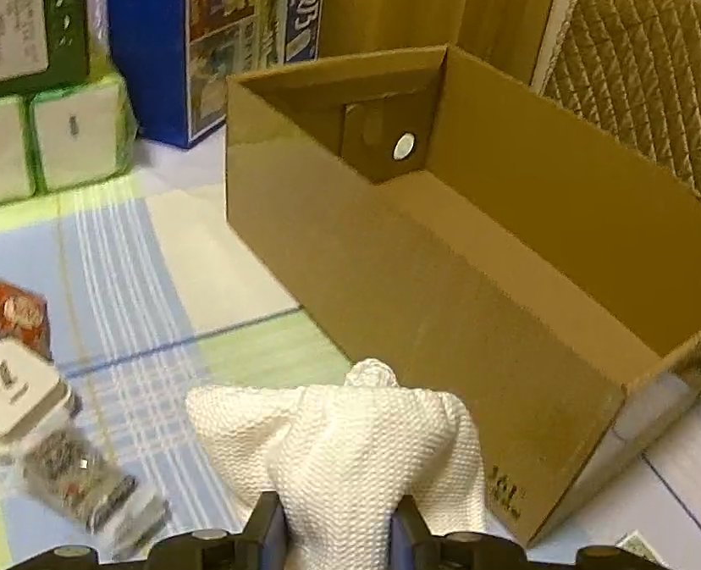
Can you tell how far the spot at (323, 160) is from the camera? 35.0 centimetres
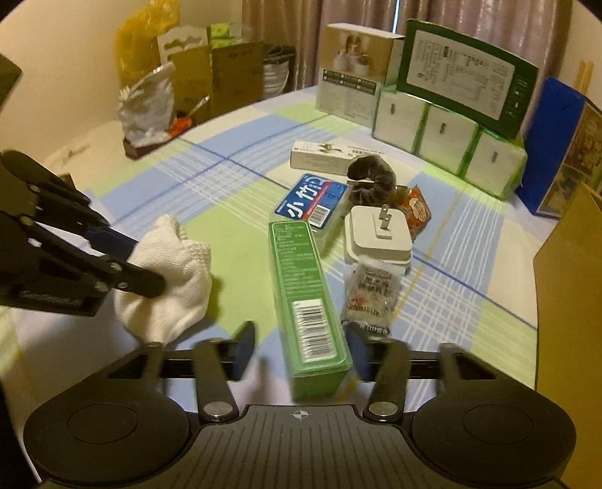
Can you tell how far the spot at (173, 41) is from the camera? 97.4 centimetres
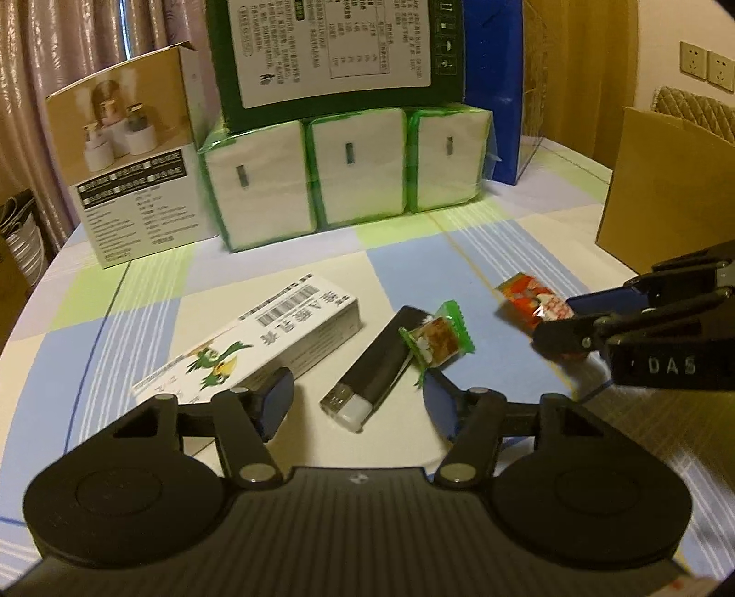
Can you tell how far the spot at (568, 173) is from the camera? 38.6 centimetres
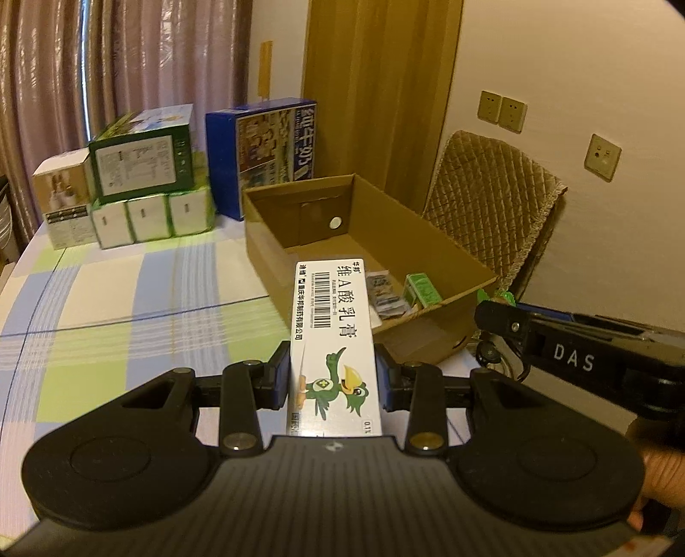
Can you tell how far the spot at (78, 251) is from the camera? 51.8 centimetres
